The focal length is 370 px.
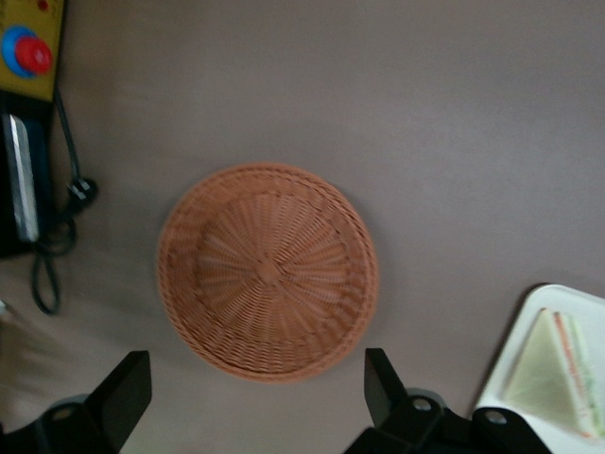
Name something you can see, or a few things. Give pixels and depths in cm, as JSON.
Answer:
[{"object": "round reddish-brown wicker basket", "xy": [267, 272], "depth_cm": 52.2}, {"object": "cream tray", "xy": [568, 295], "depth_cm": 48.4}, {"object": "sandwich", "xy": [553, 374], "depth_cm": 50.2}]

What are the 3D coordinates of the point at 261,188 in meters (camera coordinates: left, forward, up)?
(0.059, 0.492, 0.058)

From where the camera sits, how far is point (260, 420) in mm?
573

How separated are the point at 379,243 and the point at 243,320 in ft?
0.736

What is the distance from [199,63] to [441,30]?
320mm

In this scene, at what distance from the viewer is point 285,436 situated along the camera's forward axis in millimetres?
571

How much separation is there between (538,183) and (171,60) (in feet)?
1.702

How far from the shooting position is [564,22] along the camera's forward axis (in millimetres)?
441

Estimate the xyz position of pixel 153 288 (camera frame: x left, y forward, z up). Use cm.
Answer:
(23.2, 56.1, -8.8)

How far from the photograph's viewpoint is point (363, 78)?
0.478 meters

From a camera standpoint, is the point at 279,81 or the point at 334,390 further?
the point at 334,390

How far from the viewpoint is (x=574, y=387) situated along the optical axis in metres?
0.503

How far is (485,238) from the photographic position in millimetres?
490

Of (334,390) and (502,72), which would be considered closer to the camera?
(502,72)

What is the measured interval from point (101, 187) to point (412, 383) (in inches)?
21.42

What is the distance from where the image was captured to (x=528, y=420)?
1.701 feet

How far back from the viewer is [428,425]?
96 mm

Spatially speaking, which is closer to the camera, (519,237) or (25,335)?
(519,237)
